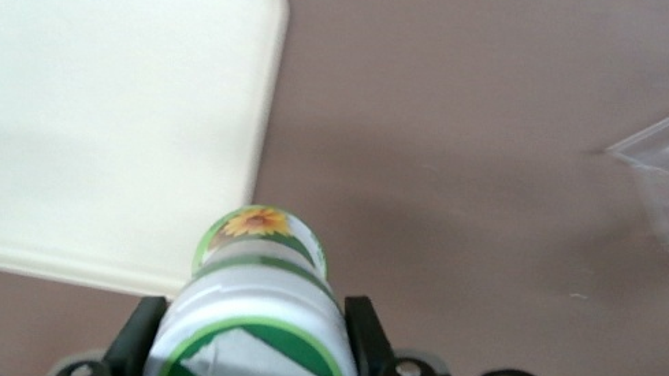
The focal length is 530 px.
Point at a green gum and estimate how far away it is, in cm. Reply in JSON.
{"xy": [249, 352], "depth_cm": 12.2}
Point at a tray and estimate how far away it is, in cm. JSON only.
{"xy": [38, 92], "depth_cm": 39.0}
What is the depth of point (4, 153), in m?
0.40
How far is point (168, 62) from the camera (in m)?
0.39
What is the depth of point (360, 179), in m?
0.41
